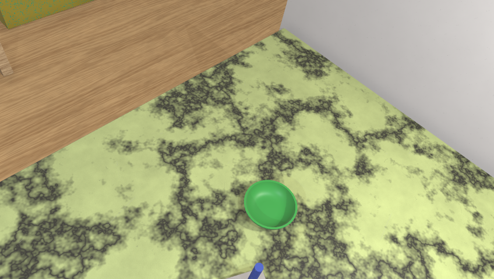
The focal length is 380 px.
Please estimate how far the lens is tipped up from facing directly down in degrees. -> about 38°
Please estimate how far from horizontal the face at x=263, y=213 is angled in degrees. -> about 0°
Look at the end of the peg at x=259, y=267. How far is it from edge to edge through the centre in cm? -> about 1.1 centimetres
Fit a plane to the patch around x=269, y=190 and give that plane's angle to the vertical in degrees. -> about 46°
